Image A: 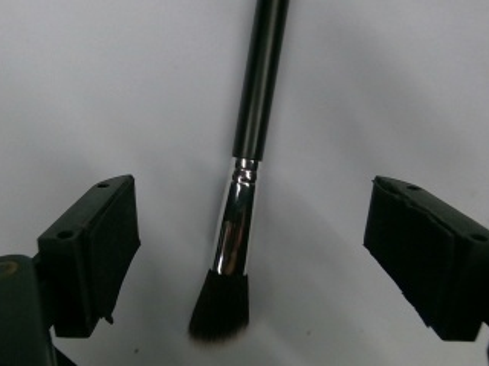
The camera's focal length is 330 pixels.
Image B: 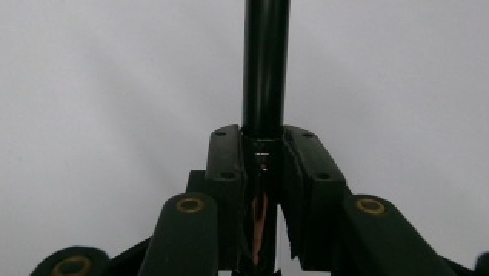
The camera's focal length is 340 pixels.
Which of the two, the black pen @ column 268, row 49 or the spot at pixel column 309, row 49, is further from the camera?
The spot at pixel column 309, row 49.
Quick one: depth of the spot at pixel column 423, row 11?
Approximately 0.207 m.
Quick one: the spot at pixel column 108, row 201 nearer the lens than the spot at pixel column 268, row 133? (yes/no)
No.
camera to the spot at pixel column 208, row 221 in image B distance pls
Approximately 0.064 m.
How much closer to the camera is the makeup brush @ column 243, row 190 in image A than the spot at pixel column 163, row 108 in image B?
0.048 m.
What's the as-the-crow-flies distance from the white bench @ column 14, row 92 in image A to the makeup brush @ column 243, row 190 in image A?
Approximately 0.100 m.
